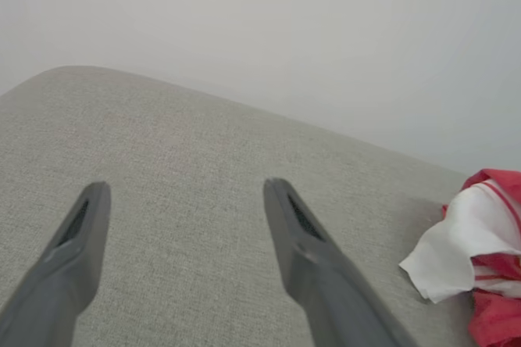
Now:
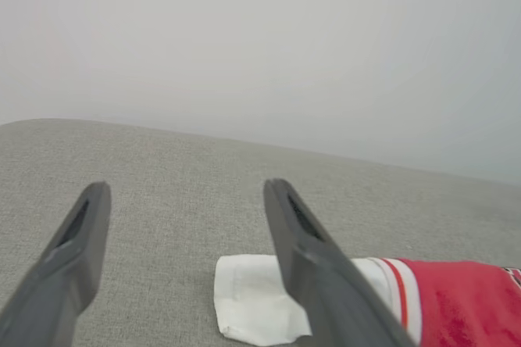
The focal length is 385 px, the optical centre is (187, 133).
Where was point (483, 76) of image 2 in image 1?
[518, 92]
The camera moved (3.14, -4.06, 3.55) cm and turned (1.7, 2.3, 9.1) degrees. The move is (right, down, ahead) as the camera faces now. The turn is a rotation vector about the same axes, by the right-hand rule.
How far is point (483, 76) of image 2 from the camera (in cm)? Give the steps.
Same point in image 1: (518, 92)
Lens distortion: too large to triangulate
Estimated depth ≈ 57.4 cm
